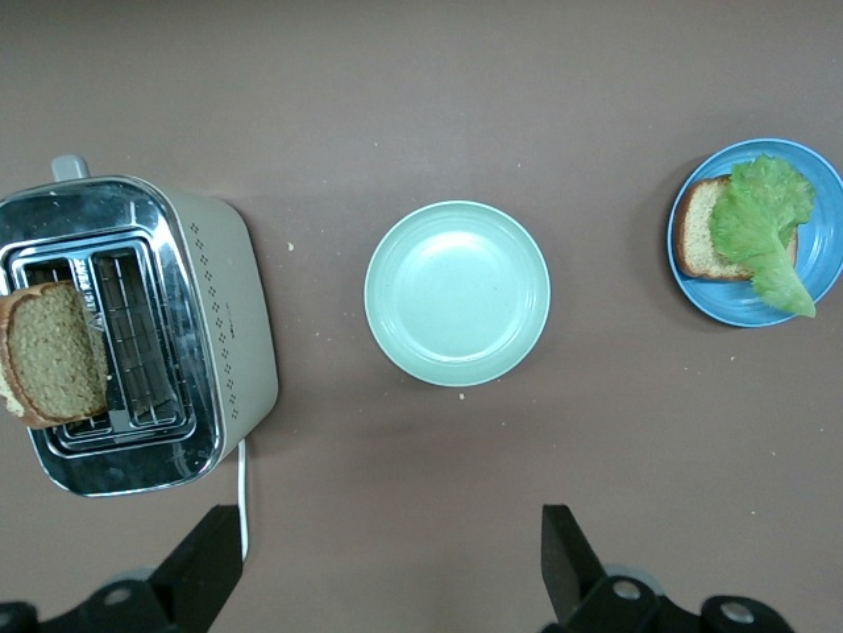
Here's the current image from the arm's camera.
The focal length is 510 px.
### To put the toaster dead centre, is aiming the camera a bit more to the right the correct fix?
no

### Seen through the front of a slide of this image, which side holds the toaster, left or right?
left

